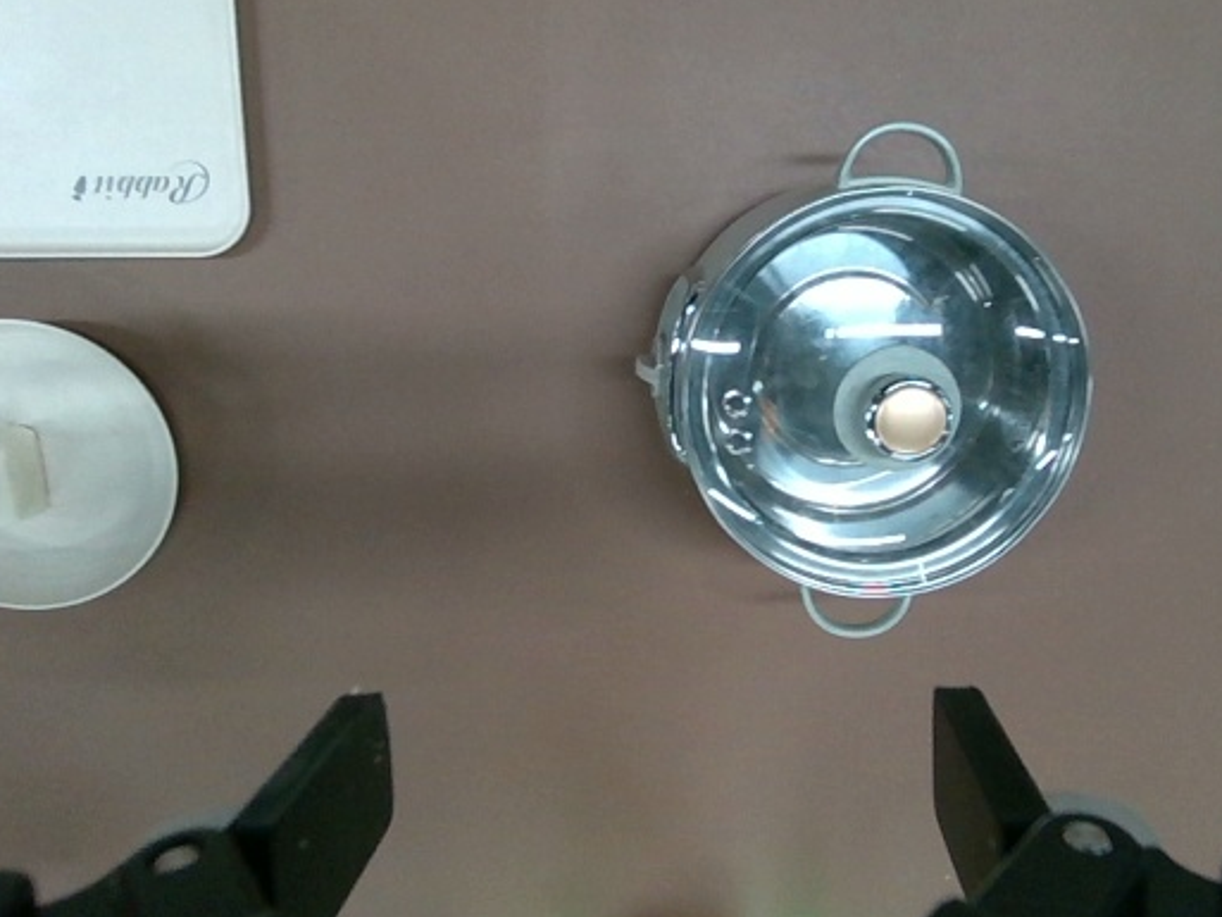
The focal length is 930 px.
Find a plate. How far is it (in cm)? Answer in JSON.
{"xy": [86, 513], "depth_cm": 63.4}
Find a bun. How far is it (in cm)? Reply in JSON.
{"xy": [5, 468], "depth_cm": 61.4}
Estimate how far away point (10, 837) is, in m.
0.67
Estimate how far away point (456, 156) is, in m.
0.61
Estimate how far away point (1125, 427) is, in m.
0.68
